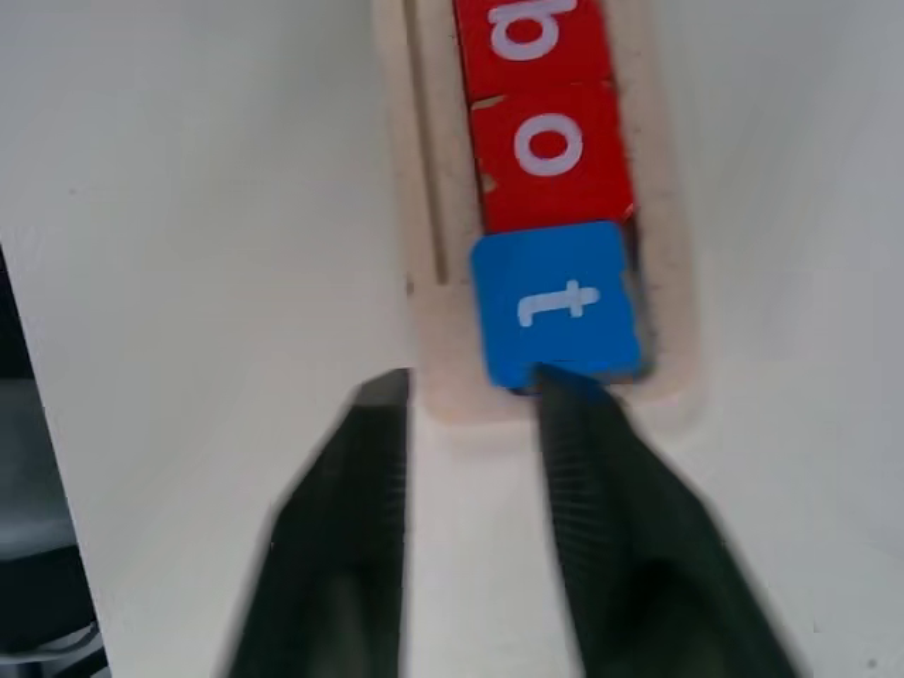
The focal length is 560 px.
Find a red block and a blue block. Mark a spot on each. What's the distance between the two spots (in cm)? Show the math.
Red block: at (547, 147), depth ≈ 11.8 cm
Blue block: at (554, 302), depth ≈ 11.1 cm
Gap in the image plane ≈ 3.3 cm
Depth gap = 11.8 - 11.1 = 0.7 cm
Distance = √(gap in the image plane² + depth gap²) = √(3.3² + 0.7²) = 3.4 cm
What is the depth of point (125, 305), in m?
0.153
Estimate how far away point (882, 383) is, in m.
0.128
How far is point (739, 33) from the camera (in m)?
0.132
